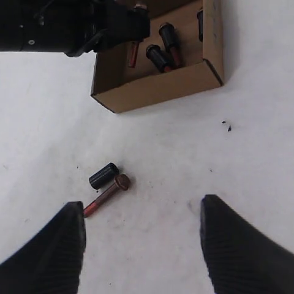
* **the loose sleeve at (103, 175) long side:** 3.6cm
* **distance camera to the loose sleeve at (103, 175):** 34.3cm
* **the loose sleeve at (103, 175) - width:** 1.8cm
